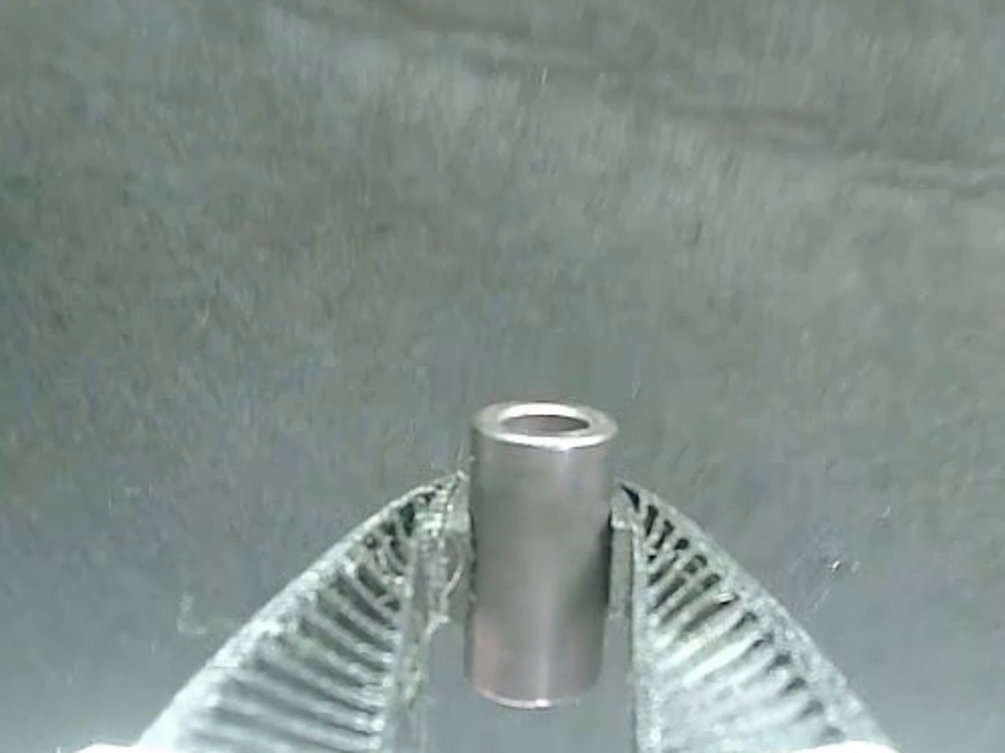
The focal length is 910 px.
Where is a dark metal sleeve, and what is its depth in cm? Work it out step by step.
Location: (540, 456)
Edges: (532, 708), (544, 406)
Span in pixels = sqrt((544 - 532)^2 + (708 - 406)^2) = 302 px
True span: about 4.0 cm
Distance = focal length * true span / span in pixels = 910 * 4.0 / 302 = 12.1 cm
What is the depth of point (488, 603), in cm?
12.1
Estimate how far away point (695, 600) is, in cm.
10.5
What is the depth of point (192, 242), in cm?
23.0
